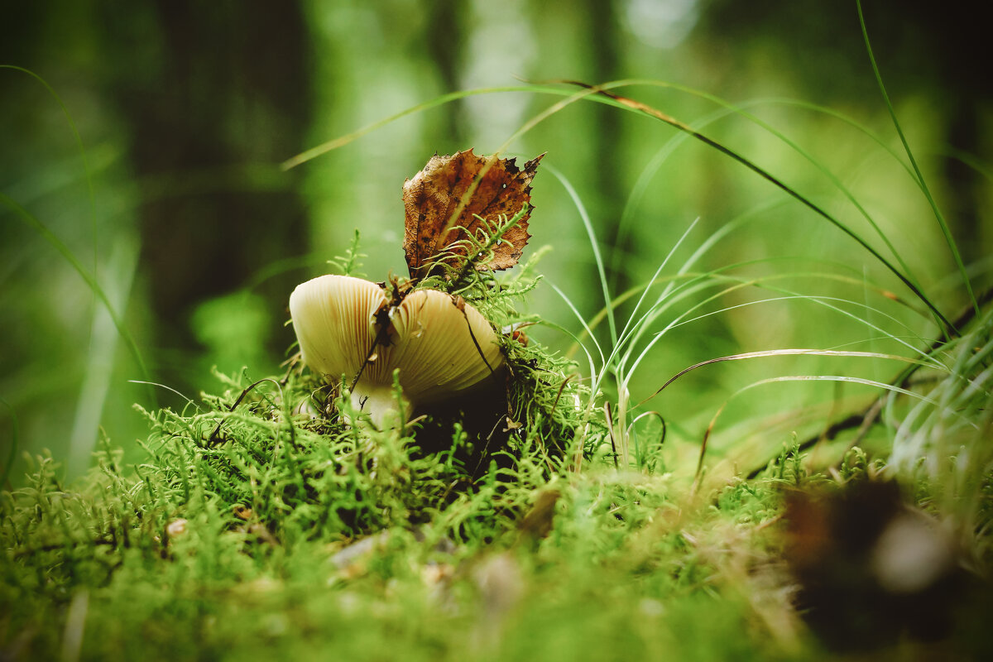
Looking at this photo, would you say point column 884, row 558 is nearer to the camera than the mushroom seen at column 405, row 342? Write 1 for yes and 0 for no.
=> 1
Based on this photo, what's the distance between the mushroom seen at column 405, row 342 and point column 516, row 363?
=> Somewhere around 1.2 in.
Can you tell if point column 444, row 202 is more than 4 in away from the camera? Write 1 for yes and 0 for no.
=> 1
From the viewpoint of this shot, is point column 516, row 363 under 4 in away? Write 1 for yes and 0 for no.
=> 0
